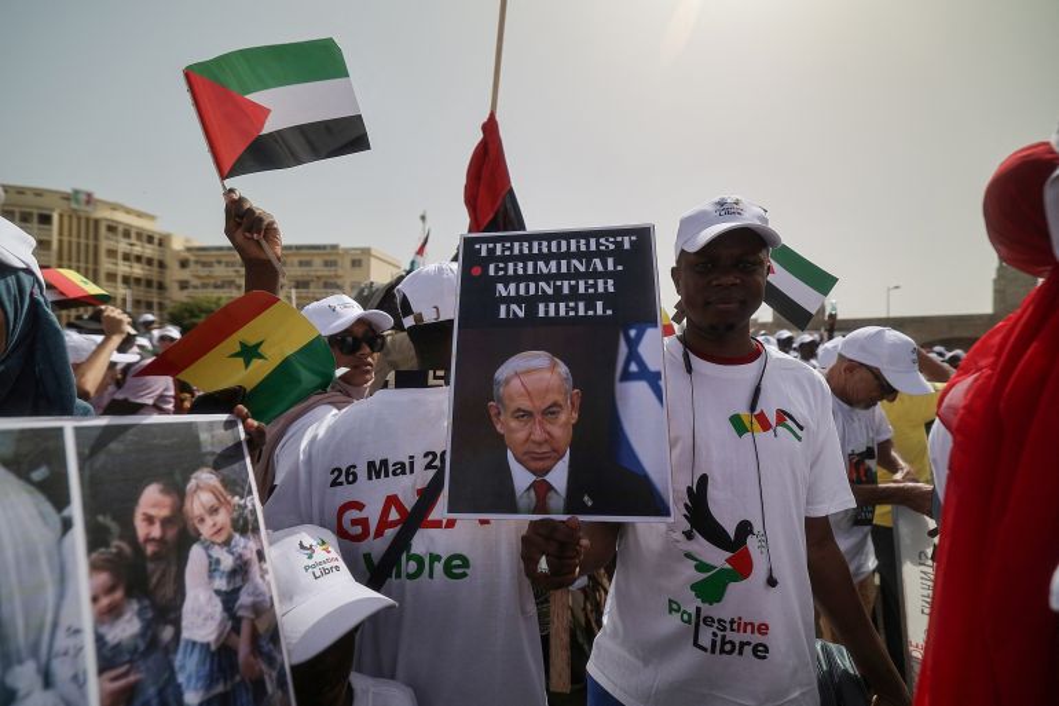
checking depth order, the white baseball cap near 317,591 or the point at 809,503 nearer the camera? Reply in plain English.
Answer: In this photo, of the white baseball cap near 317,591 and the point at 809,503, the one closer to the camera is the white baseball cap near 317,591.
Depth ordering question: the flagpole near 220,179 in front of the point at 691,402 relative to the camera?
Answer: no
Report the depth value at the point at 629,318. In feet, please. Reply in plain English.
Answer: The photo places the point at 629,318 at a depth of 3.7 feet.
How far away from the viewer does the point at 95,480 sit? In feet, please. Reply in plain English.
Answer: The point at 95,480 sits 2.4 feet from the camera.
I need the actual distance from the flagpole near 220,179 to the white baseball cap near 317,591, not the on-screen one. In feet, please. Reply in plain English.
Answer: The flagpole near 220,179 and the white baseball cap near 317,591 sit about 3.3 feet from each other.
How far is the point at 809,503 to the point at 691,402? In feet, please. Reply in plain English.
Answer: Taking depth into account, the point at 809,503 and the point at 691,402 are 1.0 feet apart.
